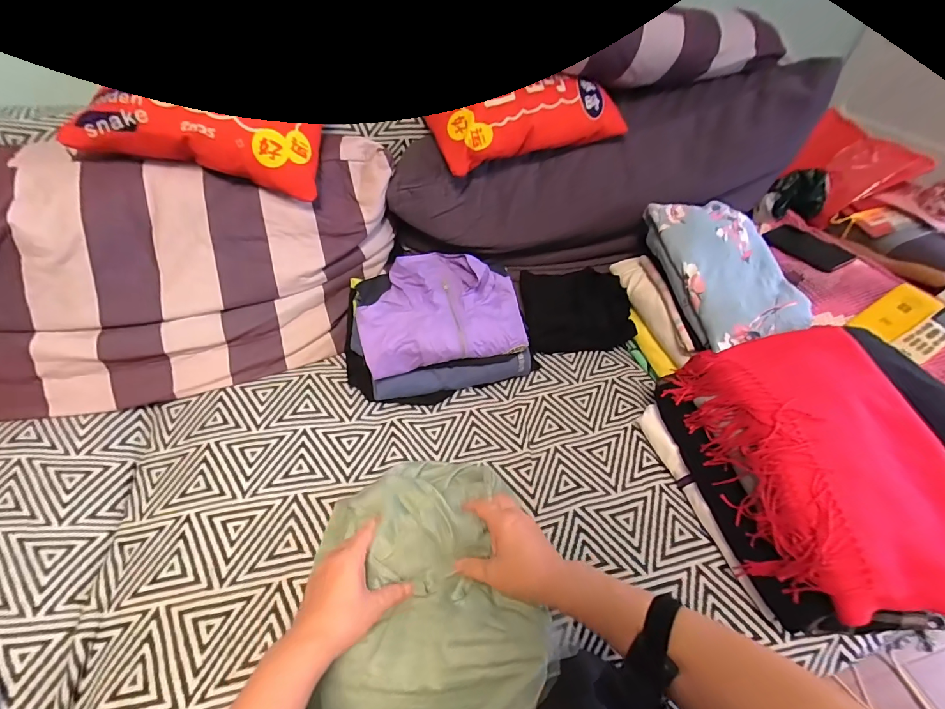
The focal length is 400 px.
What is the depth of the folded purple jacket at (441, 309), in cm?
72.9
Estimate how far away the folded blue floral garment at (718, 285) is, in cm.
69.1
